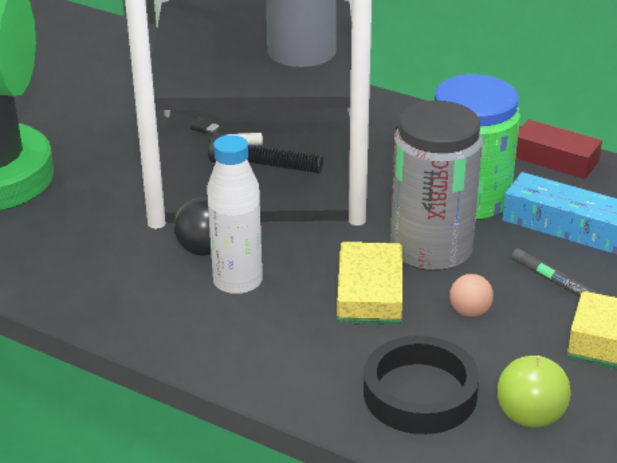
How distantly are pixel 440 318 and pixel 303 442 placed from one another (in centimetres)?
19.8

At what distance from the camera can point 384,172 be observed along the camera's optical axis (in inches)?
52.51

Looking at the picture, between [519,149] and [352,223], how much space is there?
0.738 ft

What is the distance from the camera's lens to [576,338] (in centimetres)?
106.6

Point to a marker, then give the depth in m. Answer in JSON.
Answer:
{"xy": [550, 273], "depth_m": 1.168}

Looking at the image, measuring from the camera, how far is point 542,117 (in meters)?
2.706

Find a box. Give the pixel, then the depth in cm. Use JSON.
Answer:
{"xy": [601, 222], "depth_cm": 119.8}

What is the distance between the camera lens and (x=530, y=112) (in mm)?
2725

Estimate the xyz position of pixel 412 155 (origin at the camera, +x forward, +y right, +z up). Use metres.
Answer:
(1.119, 0.095, 0.070)

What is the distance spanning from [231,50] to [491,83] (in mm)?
265

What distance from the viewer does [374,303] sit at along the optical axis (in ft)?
3.638

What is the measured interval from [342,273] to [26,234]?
333 mm

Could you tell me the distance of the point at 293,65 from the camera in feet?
4.019

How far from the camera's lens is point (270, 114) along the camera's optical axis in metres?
1.410

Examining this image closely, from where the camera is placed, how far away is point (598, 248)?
1.215m

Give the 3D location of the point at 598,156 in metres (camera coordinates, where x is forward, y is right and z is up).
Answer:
(1.341, 0.319, 0.083)

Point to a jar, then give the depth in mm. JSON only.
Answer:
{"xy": [436, 184], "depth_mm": 1125}
